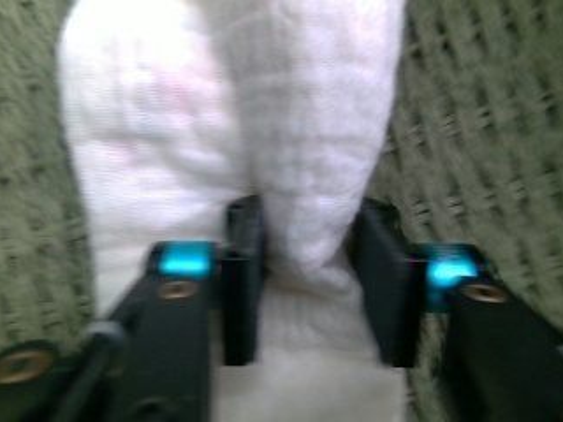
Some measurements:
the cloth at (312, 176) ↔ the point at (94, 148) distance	5.2 cm
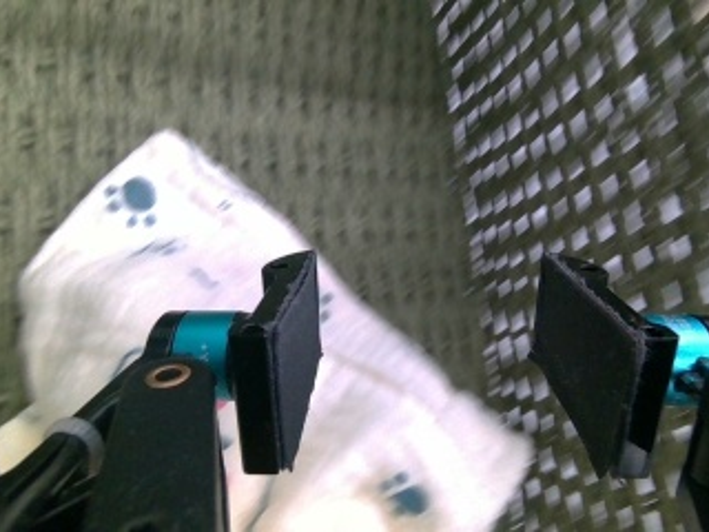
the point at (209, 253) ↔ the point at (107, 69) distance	6.9 cm
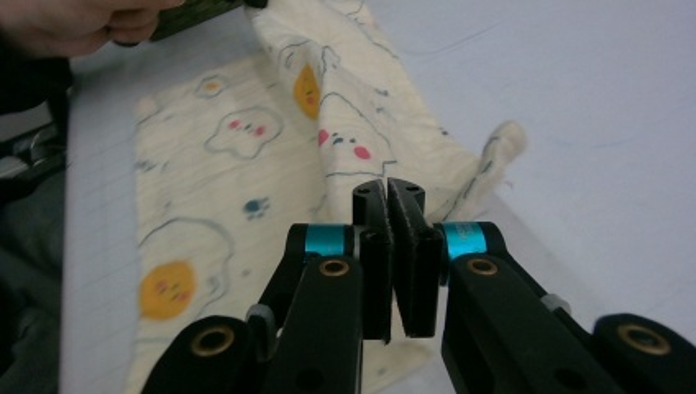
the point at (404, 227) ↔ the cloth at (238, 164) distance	18.6 cm
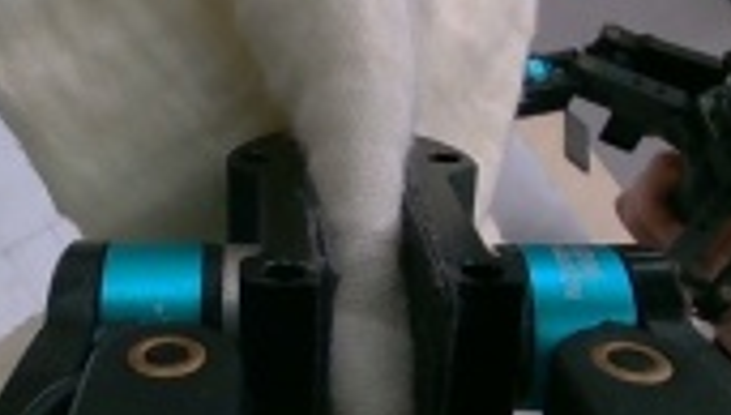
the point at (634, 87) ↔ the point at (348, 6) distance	35.0 cm
